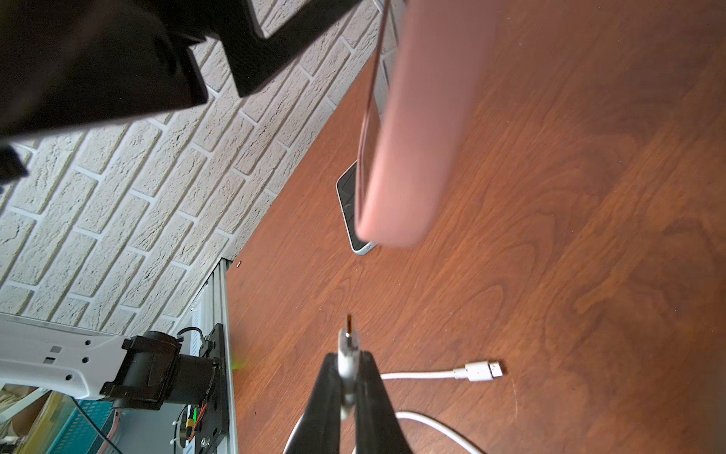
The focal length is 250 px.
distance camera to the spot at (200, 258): 0.655 m
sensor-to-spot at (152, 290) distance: 0.639 m
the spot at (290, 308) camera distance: 0.376 m
